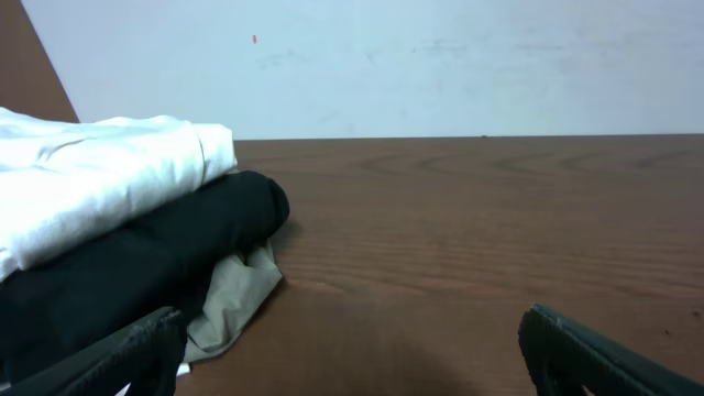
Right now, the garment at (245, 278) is 0.204 m from the gripper tips.
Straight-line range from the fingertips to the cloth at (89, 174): 0.232 m.
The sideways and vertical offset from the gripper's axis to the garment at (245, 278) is 0.085 m to the left and 0.107 m down.
